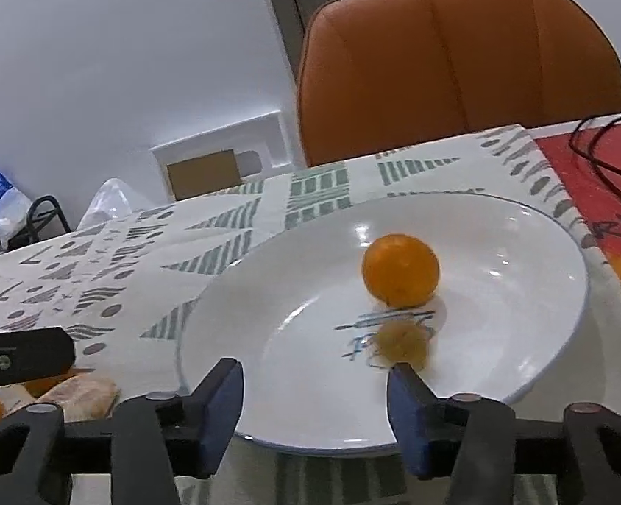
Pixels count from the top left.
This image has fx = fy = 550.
<question>How far into the scene is the surface at (199, 29), counting from the camera? (in cm) Roughly is fine. Don't use digits.</question>
<answer>One hundred sixty centimetres.</answer>
<question>So which is further, the surface at (90, 125) or the surface at (603, 45)?</question>
<answer>The surface at (90, 125).</answer>
<question>Measure the straight-line distance from the surface at (472, 149) to the surface at (90, 125). (in cm) Roughly is fine. Don't use digits.</question>
<answer>One hundred sixty-two centimetres.</answer>
<question>If you stretched a string from the surface at (199, 29) straight to the surface at (603, 45), how long would it be? (in cm) Roughly is fine. Don't use digits.</question>
<answer>One hundred twenty-nine centimetres.</answer>
<question>Can you tell if the surface at (203, 163) is more than 280 centimetres away from the camera?</question>
<answer>No.</answer>
<question>Which of the two, the surface at (146, 349) or the surface at (424, 24), is further from the camera?</question>
<answer>The surface at (424, 24).</answer>
<question>In this photo, does the surface at (472, 149) lie less than 20 centimetres from the point the shot was taken from?</question>
<answer>No.</answer>
